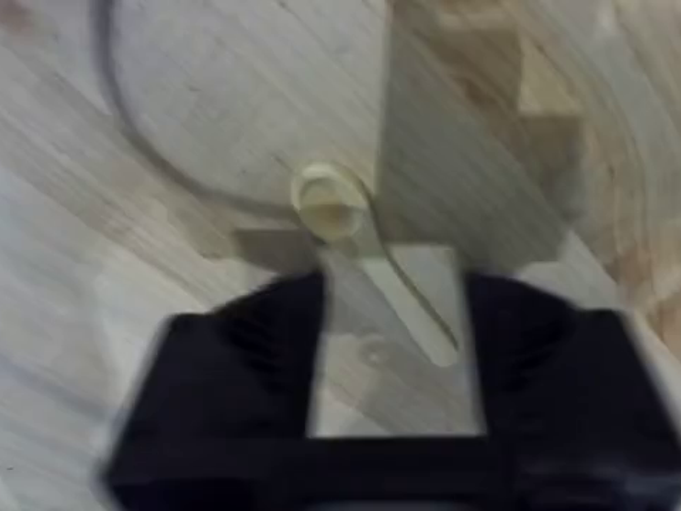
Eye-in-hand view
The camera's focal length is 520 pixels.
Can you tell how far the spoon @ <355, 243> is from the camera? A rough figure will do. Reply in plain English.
In this image, the depth of the spoon @ <355, 243> is roughly 0.20 m.

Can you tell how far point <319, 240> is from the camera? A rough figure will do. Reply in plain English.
In this image, the depth of point <319, 240> is roughly 0.20 m.

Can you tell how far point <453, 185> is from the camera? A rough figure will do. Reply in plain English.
In this image, the depth of point <453, 185> is roughly 0.18 m.

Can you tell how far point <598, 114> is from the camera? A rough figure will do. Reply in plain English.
In this image, the depth of point <598, 114> is roughly 0.16 m.

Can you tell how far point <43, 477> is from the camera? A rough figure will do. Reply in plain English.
In this image, the depth of point <43, 477> is roughly 0.33 m.

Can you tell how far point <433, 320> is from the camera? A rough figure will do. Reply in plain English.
In this image, the depth of point <433, 320> is roughly 0.22 m.

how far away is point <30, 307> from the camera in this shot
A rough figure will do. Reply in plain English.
From where the picture was taken, point <30, 307> is about 0.24 m away.

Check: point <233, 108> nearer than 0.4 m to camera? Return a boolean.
True

